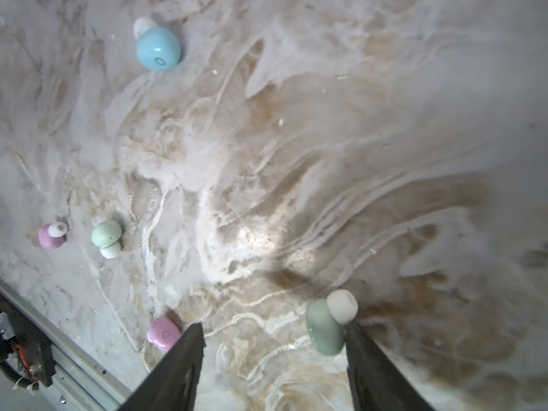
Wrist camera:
### Of the blue earbud @ (158,49) and the mint earbud @ (106,234), which one is farther from the camera?
The mint earbud.

### Please give distance of point (130,13) from the mint earbud @ (106,234). Measure in inches. A rough figure will do.
Around 5 inches.

### What is the depth value of the pink earbud @ (49,240)? Measure in inches. A rough figure will do.
Around 8 inches.

### Depth to point (483,368), please. Measure in inches. A rough figure will do.
Around 3 inches.

### I want to know how far point (121,259) is from the camera. Measure in inches. A rough figure will do.
Around 7 inches.

### How far from the camera would you say point (72,18) is? Measure in inches. A rough figure will do.
Around 6 inches.

